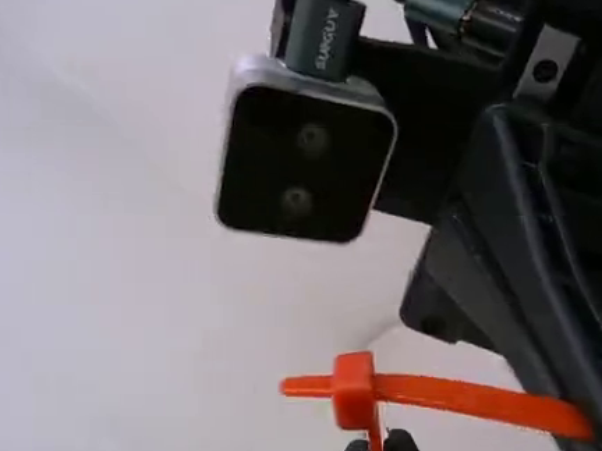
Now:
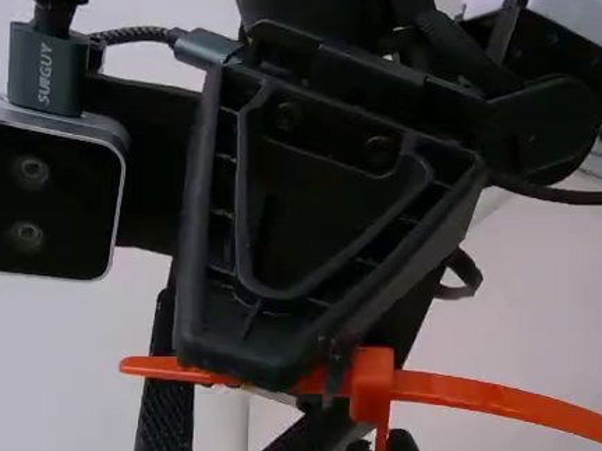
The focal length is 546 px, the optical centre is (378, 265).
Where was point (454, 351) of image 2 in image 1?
hidden
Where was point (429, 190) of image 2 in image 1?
moved
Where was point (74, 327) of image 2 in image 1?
[216, 278]
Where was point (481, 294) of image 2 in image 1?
hidden
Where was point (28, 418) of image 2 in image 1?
[190, 355]
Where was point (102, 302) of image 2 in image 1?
[236, 256]
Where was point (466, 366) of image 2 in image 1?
hidden
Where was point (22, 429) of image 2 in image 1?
[187, 364]
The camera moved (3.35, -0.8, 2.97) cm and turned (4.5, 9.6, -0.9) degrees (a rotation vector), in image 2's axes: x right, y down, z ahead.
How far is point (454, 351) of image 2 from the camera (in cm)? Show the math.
In image 1: hidden, so can't triangulate
Estimated depth ≈ 71.0 cm
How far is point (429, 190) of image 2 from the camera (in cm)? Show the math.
In image 1: it moved, so can't triangulate
Estimated depth ≈ 11.2 cm
